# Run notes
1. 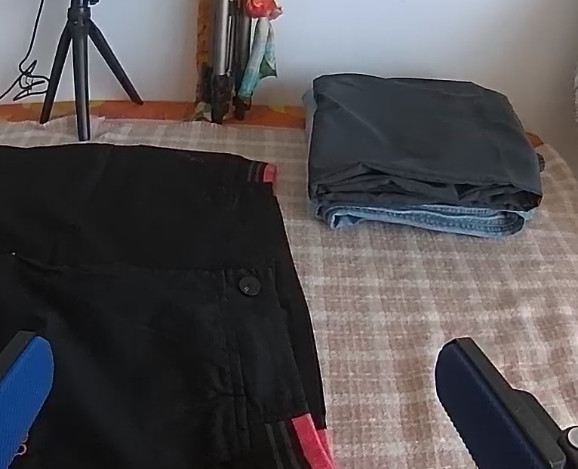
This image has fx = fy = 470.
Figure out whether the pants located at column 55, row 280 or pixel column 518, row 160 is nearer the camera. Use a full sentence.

The nearer to the camera, of pixel column 518, row 160 and the pants located at column 55, row 280, is the pants located at column 55, row 280.

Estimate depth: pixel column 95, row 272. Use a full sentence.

In camera coordinates, pixel column 95, row 272 has a depth of 357 millimetres.

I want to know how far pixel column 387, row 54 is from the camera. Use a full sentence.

The distance from the camera to pixel column 387, row 54 is 638 millimetres.

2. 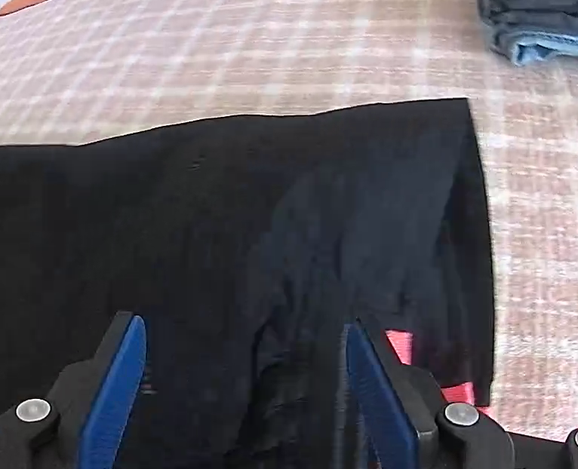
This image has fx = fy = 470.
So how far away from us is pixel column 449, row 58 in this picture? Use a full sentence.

From the viewpoint of this photo, pixel column 449, row 58 is 287 millimetres away.

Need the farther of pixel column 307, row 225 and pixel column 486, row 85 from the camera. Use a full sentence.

Of pixel column 307, row 225 and pixel column 486, row 85, the more distant from the viewpoint is pixel column 486, row 85.

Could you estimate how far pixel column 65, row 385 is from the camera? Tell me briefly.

The depth of pixel column 65, row 385 is 80 millimetres.

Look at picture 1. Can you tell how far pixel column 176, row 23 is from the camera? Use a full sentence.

From the lens, pixel column 176, row 23 is about 601 millimetres away.

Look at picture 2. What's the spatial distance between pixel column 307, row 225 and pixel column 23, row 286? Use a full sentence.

Pixel column 307, row 225 and pixel column 23, row 286 sit about 180 millimetres from each other.

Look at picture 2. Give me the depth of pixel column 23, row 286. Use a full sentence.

Pixel column 23, row 286 lies at roughly 244 millimetres from the camera.

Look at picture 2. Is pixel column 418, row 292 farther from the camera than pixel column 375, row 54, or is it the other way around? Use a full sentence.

From the camera's viewpoint, the farther of pixel column 418, row 292 and pixel column 375, row 54 is pixel column 375, row 54.

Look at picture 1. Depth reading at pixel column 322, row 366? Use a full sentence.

From the lens, pixel column 322, row 366 is about 331 millimetres away.

